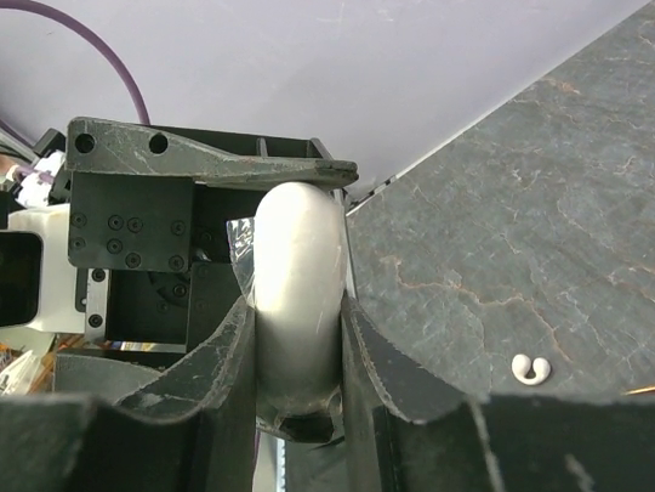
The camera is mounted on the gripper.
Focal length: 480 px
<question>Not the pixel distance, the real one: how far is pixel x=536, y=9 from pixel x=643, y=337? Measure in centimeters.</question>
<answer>45.5</answer>
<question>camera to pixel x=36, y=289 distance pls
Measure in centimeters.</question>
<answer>21.0</answer>
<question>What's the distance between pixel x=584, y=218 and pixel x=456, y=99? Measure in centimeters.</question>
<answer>31.2</answer>
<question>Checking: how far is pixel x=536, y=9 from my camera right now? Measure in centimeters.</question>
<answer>61.3</answer>
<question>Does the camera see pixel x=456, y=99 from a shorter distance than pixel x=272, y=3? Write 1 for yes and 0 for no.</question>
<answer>0</answer>
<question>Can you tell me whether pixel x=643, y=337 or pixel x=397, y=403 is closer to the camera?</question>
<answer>pixel x=397, y=403</answer>
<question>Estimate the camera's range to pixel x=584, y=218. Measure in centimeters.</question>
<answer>44.0</answer>
